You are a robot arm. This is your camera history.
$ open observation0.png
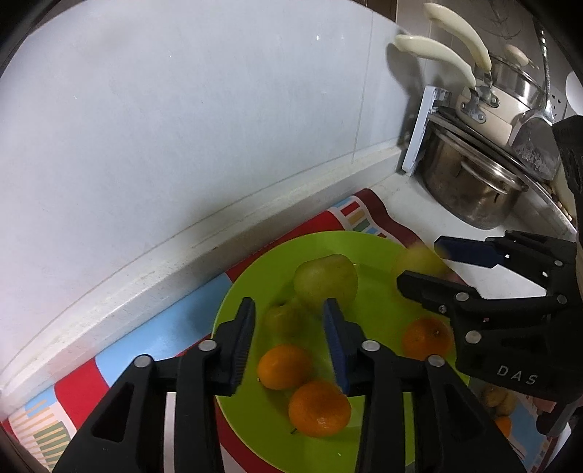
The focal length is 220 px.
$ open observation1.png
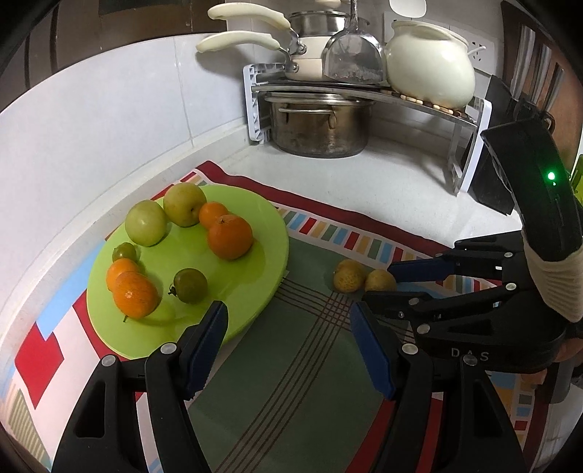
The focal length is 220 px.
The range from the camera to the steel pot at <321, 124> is 31 centimetres.
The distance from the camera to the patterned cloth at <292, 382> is 13 centimetres.
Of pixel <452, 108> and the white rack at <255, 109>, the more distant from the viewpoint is the white rack at <255, 109>.
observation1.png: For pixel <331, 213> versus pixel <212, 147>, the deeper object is pixel <212, 147>.
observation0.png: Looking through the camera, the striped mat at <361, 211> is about 25 centimetres away.
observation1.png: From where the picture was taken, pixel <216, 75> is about 29 centimetres away.
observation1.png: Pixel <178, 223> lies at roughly 22 centimetres from the camera.
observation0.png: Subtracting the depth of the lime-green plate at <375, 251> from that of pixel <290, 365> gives -8 centimetres.
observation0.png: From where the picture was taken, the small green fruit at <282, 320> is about 15 centimetres away.
